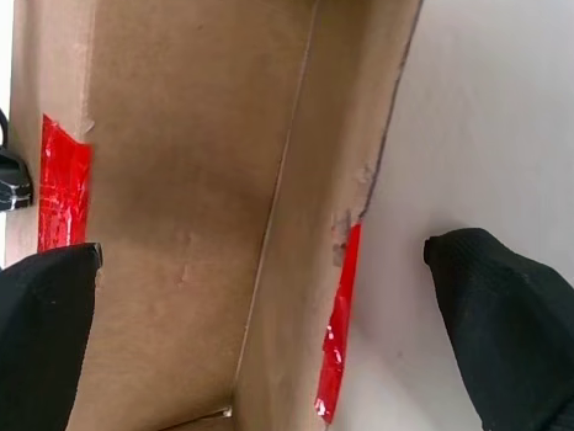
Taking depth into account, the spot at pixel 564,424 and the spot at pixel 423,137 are 6.2 centimetres apart.
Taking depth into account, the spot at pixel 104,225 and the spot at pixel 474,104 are 9.0 centimetres apart.
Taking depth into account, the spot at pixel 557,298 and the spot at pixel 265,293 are 9.4 centimetres apart.
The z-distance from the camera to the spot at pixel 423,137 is 10.8 centimetres.
